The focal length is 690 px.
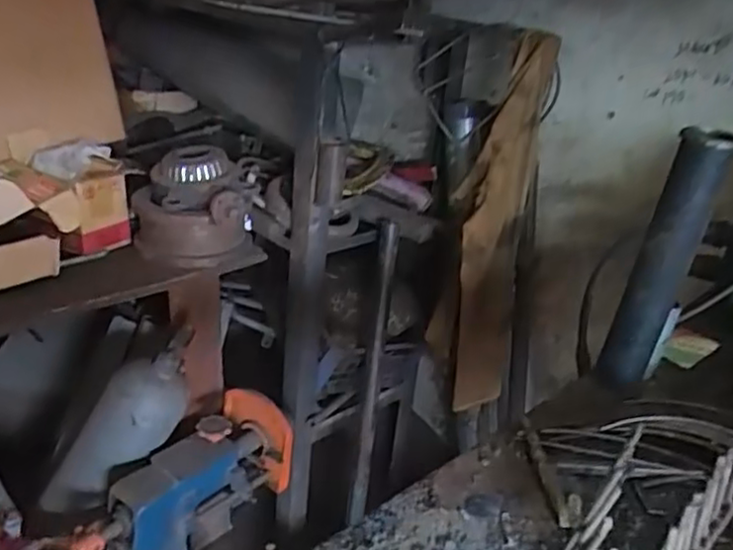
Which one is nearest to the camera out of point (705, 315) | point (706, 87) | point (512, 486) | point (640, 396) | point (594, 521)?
point (594, 521)

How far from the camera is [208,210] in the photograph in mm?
1197

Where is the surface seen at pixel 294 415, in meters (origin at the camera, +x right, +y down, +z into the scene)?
(-0.151, 0.293, 1.416)

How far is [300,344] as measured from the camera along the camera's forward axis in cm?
137.1

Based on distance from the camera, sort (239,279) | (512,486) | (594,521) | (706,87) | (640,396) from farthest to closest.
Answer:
(239,279) > (706,87) > (640,396) > (512,486) > (594,521)

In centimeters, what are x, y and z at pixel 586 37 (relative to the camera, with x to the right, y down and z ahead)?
(38.7, -42.1, 124.1)

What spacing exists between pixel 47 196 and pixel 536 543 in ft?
2.995

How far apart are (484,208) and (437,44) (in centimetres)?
30.2

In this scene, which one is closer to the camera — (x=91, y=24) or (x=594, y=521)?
(x=594, y=521)

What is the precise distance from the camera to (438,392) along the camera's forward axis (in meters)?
1.714

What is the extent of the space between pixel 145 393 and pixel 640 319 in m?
0.868

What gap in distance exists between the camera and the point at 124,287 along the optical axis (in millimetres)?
1122

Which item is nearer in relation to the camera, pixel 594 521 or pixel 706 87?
pixel 594 521

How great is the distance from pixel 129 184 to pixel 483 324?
2.347ft

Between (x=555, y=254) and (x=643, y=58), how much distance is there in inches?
15.53

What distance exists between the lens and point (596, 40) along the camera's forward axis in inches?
48.11

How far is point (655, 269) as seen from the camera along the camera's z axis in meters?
0.706

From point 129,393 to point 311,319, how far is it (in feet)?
1.233

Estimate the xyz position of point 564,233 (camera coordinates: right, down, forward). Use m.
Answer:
(0.400, -0.083, 1.422)

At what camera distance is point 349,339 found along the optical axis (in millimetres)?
1619

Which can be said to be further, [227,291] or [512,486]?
[227,291]

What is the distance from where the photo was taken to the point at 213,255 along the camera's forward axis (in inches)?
47.77

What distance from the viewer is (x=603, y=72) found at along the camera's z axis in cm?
122.6
